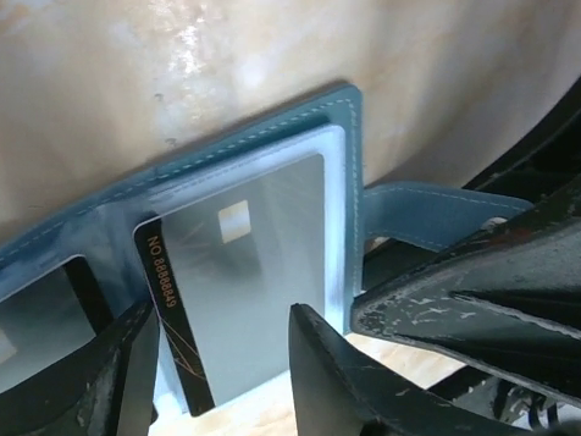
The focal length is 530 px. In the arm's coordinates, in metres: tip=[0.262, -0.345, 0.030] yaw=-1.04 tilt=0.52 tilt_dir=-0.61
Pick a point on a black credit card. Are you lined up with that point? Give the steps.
Black credit card: pixel (243, 261)
Where the gripper would land: (210, 305)
Error right in the image: about 0.012 m
Error up in the image: about 0.012 m
Image right, in the arm's axes = (cos(yaw), sin(yaw)) = (cos(-1.04), sin(-1.04)) = (0.506, -0.862)
Image up, in the arm's axes = (-sin(yaw), cos(yaw)) = (0.862, 0.506)
Move = error right * image right + error up * image up = 0.012 * (0.506, -0.862) + 0.012 * (0.862, 0.506) = (0.016, -0.004) m
Target = tip + move = (0.262, -0.345) + (0.016, -0.004) = (0.278, -0.349) m
Distance to move = sqrt(0.016^2 + (-0.004)^2) = 0.016 m
Lined up (within 0.02 m)? 0.016 < 0.02, so yes
